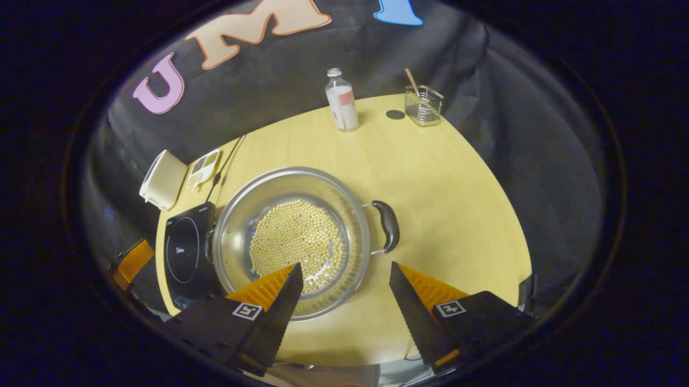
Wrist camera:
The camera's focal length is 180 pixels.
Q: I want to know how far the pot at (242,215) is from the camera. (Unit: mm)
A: That's 299 millimeters.
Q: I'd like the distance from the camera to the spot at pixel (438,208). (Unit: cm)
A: Roughly 27.8 centimeters.
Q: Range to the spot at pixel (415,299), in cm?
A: 8.1 centimeters.
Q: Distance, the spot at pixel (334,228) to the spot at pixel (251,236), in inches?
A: Estimated: 6.9 inches.
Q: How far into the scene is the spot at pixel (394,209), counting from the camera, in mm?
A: Maybe 294 millimeters.
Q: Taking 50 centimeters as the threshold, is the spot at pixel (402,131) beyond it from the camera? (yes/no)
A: no
